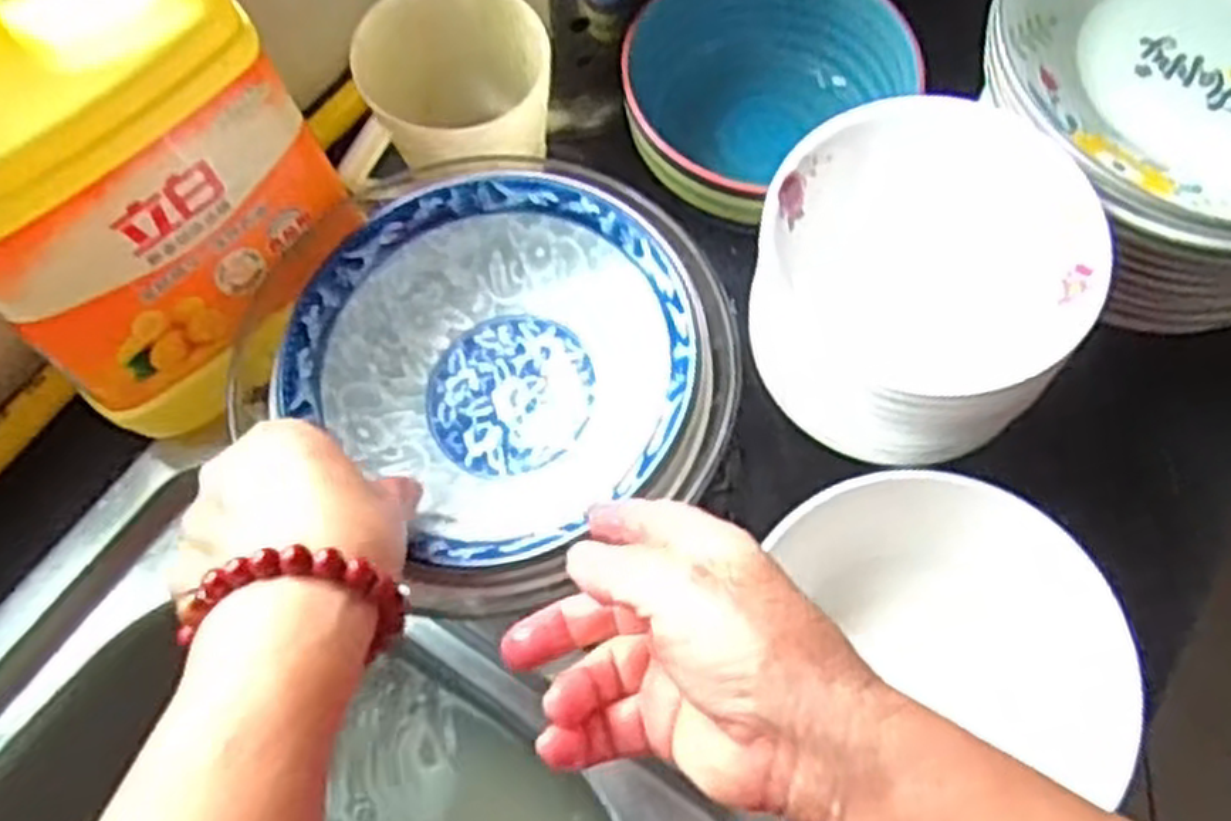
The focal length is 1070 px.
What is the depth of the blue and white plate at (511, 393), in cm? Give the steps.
Endpoints: (368, 472), (636, 210)
Real span ≈ 16.7 cm
Span in the image = √((636 − 368)² + (472 − 210)²) = 375 px
Distance from the camera = focal length × real span / span in the image = 1070 × 16.7 / 375 = 47.7 cm
